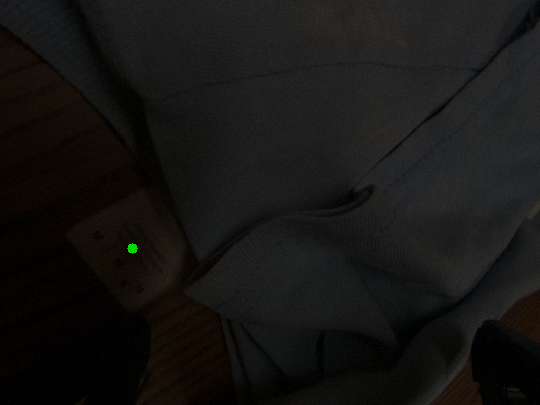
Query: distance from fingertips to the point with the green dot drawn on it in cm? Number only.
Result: 5.0
